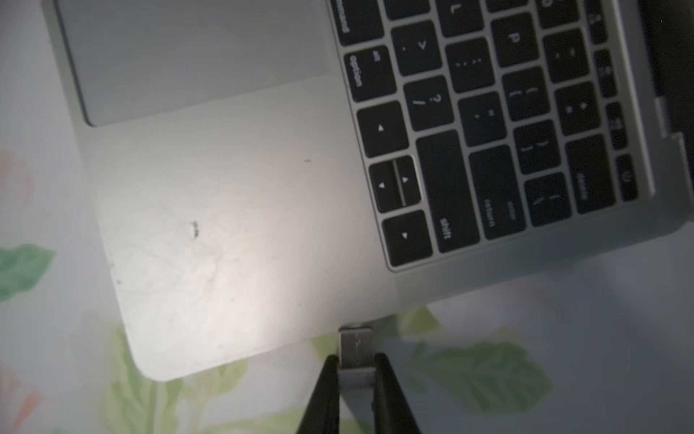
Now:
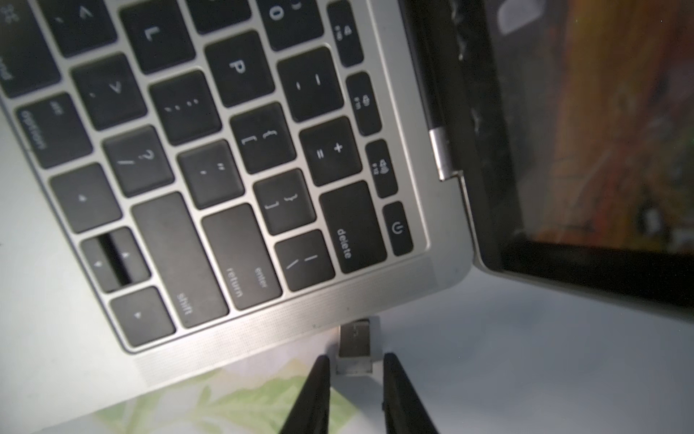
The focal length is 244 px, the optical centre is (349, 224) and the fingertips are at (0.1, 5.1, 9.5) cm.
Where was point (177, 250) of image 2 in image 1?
[445, 180]
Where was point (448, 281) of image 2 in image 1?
[665, 228]
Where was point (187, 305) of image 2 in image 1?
[447, 229]
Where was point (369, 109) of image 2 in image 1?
[609, 77]
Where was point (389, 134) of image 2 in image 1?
[623, 98]
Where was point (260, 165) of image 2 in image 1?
[521, 114]
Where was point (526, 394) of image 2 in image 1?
out of view
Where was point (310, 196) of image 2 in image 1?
[558, 143]
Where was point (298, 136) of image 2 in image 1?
[553, 94]
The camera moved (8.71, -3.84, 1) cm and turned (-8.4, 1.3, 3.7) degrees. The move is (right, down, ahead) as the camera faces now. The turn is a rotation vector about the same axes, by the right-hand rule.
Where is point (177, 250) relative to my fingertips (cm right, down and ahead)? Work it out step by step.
Match in image 1: (445, 180)
Lens distortion: small
With the camera's turn undone = (445, 180) rotated by (8.4, -1.3, -3.7) degrees = (438, 136)
Disparity in x = 438 − 177 = 261 px
Pixels from centre = 438 − 349 = 89 px
Depth = (focal length × move right − pixels from centre × move ahead) ÷ disparity = (244 × 8.71 − 89 × 1) ÷ 261 = (2125.24 − 89) ÷ 261 = 2036.24 ÷ 261 = 7.8 cm
Right of the camera = (x − centre x) × depth ÷ focal length = (177 − 349) × 7.8 ÷ 244 = -5.5 cm
Down from the camera = (y − centre y) × depth ÷ focal length = (250 − 224) × 7.8 ÷ 244 = 0.8 cm
From the fingertips = (right, down, depth) − fingertips = (-5.5, 0.8, 7.8) − (0.1, 5.1, 9.5) = (-5.6, -4.3, -1.7) cm
If I closed now, would that point be between the fingertips? no
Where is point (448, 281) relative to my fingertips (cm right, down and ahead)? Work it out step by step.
Match in image 1: (665, 228)
Lens distortion: small
With the camera's turn undone = (665, 228) rotated by (8.4, -1.3, -3.7) degrees = (653, 172)
Disparity in x = 653 − 448 = 205 px
Pixels from centre = 653 − 349 = 304 px
Depth = (focal length × move right − pixels from centre × move ahead) ÷ disparity = (244 × 8.71 − 304 × 1) ÷ 205 = (2125.24 − 304) ÷ 205 = 1821.24 ÷ 205 = 8.9 cm
Right of the camera ≈ 3.6 cm
Down from the camera ≈ 1.9 cm
From the fingertips = (right, down, depth) − fingertips = (3.6, 1.9, 8.9) − (0.1, 5.1, 9.5) = (3.5, -3.2, -0.6) cm
If I closed now, would that point be between the fingertips? no
